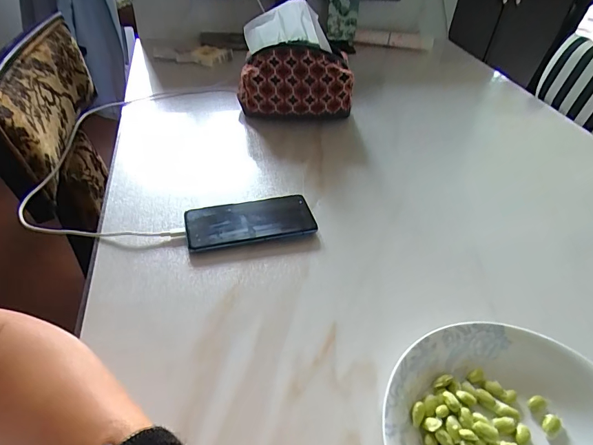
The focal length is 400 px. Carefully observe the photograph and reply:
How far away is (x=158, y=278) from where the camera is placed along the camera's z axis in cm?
40.3

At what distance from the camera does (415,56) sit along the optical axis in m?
1.08

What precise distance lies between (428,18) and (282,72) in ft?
2.29

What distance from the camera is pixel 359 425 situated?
0.31 m

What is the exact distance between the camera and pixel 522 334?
34.1cm

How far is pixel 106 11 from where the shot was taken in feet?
3.74

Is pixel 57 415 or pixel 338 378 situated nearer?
pixel 57 415

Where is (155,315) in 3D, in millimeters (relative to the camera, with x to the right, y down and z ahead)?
(-131, 87, 373)

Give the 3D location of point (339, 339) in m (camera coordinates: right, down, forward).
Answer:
(0.040, 0.109, 0.370)

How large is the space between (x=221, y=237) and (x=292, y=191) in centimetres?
13.5

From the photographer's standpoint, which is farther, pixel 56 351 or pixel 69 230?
pixel 69 230

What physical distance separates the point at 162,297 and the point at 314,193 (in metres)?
0.24

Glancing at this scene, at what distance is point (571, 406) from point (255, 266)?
0.976ft

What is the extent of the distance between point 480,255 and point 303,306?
0.22 metres

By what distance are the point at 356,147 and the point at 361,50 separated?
21.23 inches

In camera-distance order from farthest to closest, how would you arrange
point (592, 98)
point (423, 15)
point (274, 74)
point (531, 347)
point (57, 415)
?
1. point (423, 15)
2. point (592, 98)
3. point (274, 74)
4. point (531, 347)
5. point (57, 415)

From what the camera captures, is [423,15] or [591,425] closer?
[591,425]

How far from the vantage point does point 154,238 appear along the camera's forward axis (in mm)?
444

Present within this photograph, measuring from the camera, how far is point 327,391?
0.33 m

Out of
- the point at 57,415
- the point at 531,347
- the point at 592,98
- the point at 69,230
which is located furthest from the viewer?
the point at 592,98

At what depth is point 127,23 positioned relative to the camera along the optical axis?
1399 mm

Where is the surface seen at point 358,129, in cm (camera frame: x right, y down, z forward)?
(10.6, -15.9, 68.4)

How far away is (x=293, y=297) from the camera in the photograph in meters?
0.40
